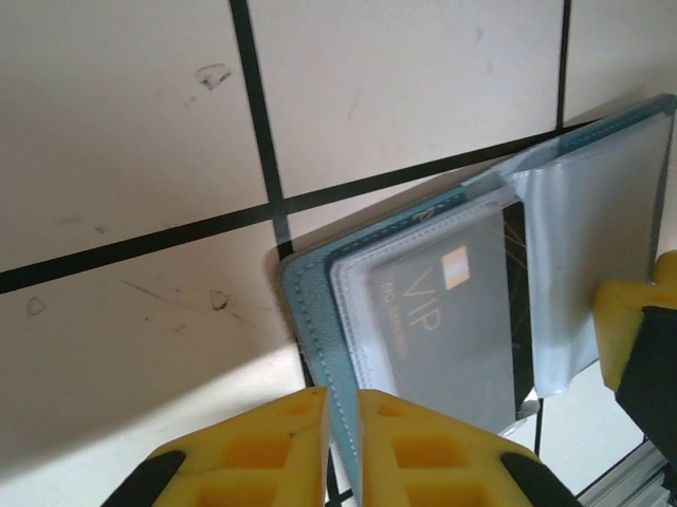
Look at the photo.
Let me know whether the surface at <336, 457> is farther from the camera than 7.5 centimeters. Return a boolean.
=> True
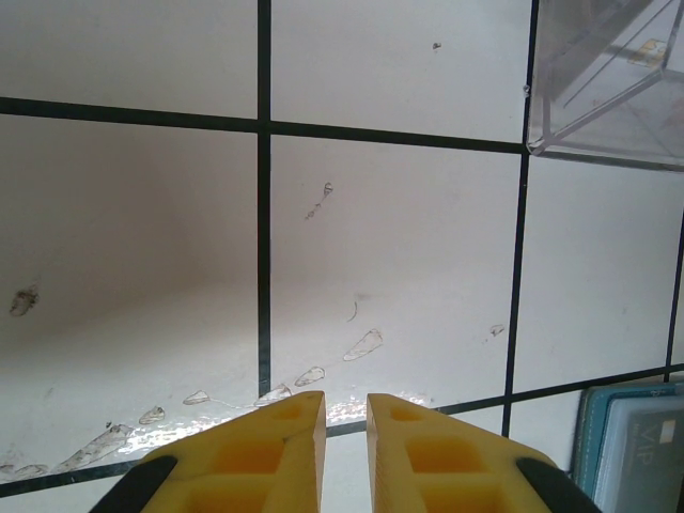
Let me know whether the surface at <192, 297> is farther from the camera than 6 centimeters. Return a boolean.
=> True
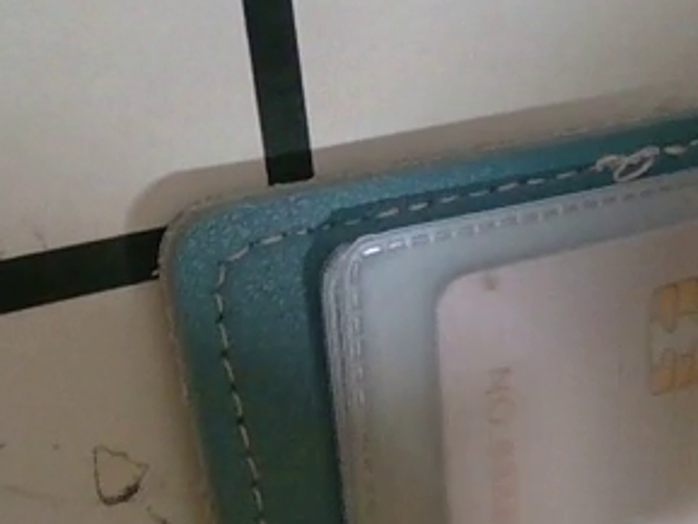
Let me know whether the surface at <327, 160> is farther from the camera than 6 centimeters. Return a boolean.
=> True
